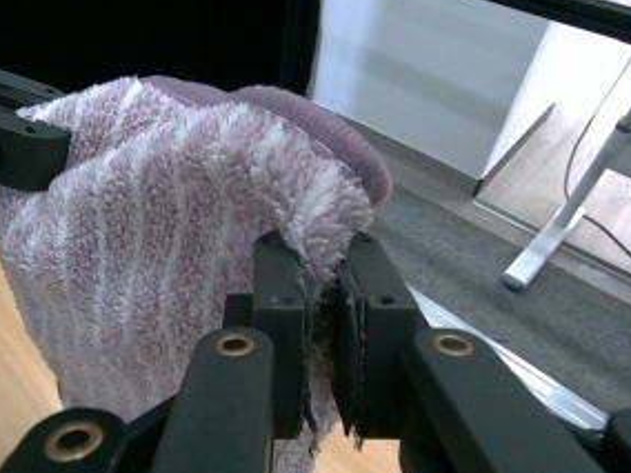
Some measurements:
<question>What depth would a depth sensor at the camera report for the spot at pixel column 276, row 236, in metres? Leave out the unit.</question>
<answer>0.11</answer>
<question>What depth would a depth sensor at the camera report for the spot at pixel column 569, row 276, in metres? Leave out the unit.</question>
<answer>1.53</answer>
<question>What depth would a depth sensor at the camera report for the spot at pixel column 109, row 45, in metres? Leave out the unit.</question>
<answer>1.34</answer>
